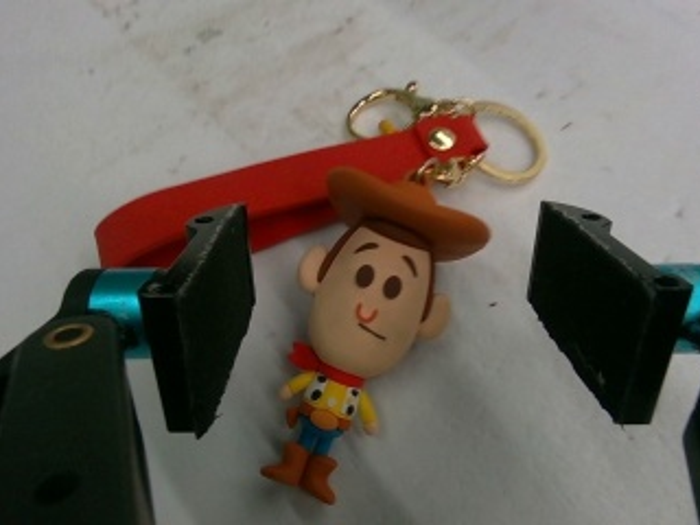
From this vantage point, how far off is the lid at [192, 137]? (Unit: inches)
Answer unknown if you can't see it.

unknown

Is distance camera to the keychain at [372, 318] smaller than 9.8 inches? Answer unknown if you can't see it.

Yep.

